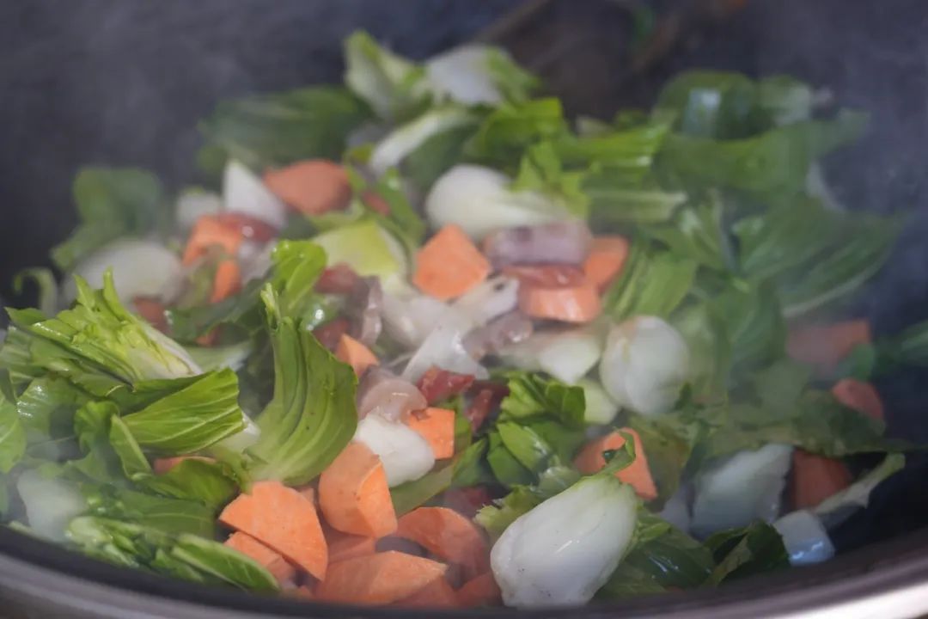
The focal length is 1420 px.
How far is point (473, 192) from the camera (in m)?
0.57
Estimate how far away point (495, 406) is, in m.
0.51
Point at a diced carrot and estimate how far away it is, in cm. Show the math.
Location: (379, 579)
Opposite edges: (316, 587), (447, 568)
Apparent span = √((447 - 316)² + (587 - 568)²) = 132 px
True span ≈ 4.0 cm
Depth = focal length · true span / apparent span = 1420 · 4.0 / 132 = 43.0 cm
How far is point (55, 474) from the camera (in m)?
0.44
